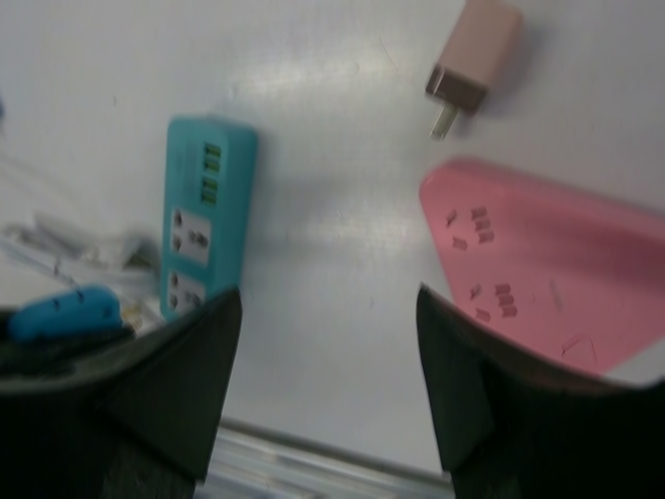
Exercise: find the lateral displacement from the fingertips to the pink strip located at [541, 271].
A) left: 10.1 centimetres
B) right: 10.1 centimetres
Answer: B)
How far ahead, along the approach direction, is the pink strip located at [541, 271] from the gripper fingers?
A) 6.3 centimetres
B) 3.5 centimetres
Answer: B)
